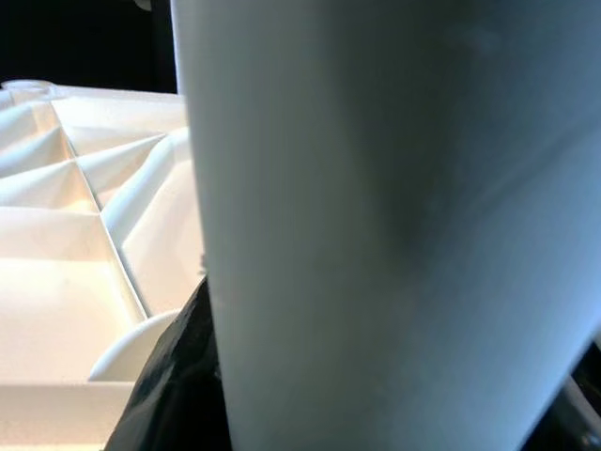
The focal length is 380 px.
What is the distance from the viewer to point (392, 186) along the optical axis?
5.0cm

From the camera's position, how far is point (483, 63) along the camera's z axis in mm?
45

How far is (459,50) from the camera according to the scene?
44mm

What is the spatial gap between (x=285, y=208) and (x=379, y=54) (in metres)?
0.024

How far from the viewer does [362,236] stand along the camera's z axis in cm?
5.3

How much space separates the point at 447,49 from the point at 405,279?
0.030 meters

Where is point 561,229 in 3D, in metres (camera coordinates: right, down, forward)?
(0.037, 0.001, 0.054)

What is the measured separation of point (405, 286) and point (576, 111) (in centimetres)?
3.2

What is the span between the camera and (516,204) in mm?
52

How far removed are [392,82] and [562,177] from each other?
0.089 ft

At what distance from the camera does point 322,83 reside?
49mm

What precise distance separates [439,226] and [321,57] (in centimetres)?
2.7

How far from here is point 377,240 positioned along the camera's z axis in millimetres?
53

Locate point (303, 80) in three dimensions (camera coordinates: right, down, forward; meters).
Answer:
(0.000, -0.018, 0.050)

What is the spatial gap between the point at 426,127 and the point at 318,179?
1.5 centimetres

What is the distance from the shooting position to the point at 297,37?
0.048m

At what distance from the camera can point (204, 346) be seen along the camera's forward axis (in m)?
0.064

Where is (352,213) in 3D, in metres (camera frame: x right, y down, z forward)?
(0.007, -0.001, 0.052)
